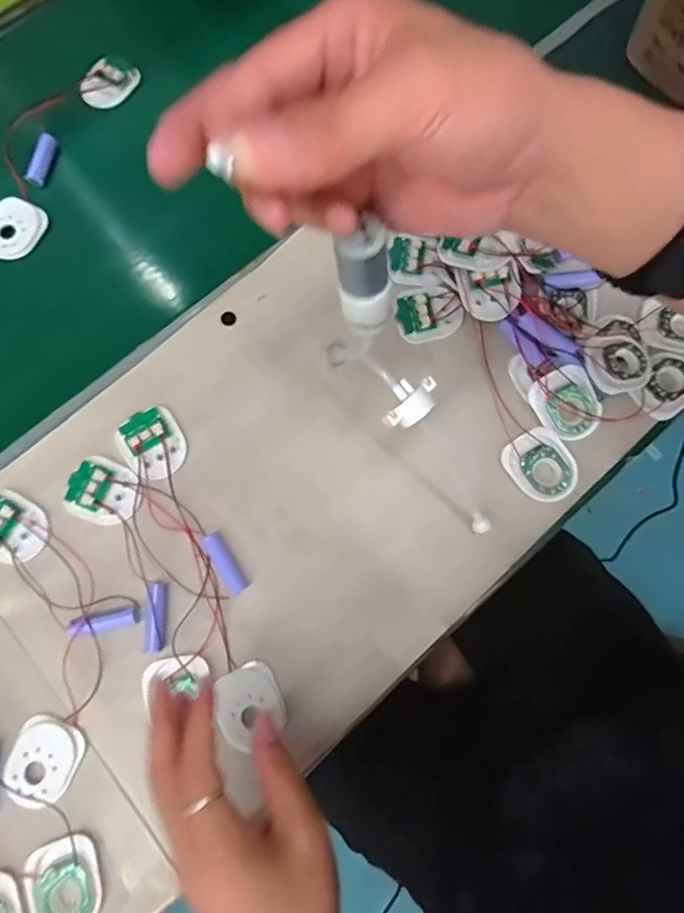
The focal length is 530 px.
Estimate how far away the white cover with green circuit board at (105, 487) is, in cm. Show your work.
Edges: (63, 497), (138, 497)
Physical size ~ 5.8 cm
Size in pixels = 138 - 63 = 75 px
Depth = focal length * physical size / size in pixels = 530 * 5.8 / 75 = 41.0 cm
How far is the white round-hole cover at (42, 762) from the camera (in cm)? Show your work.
Edges: (61, 719), (21, 806)
Physical size ~ 6.7 cm
Size in pixels = sqrt((61 - 21)**2 + (806 - 719)**2) = 96 px
Depth = focal length * physical size / size in pixels = 530 * 6.7 / 96 = 37.0 cm
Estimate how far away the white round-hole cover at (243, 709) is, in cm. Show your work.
Edges: (244, 664), (281, 730)
Physical size ~ 5.5 cm
Size in pixels = sqrt((281 - 244)**2 + (730 - 664)**2) = 76 px
Depth = focal length * physical size / size in pixels = 530 * 5.5 / 76 = 38.4 cm
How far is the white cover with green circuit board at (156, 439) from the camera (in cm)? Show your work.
Edges: (136, 412), (171, 475)
Physical size ~ 5.7 cm
Size in pixels = sqrt((171 - 136)**2 + (475 - 412)**2) = 72 px
Depth = focal length * physical size / size in pixels = 530 * 5.7 / 72 = 42.0 cm
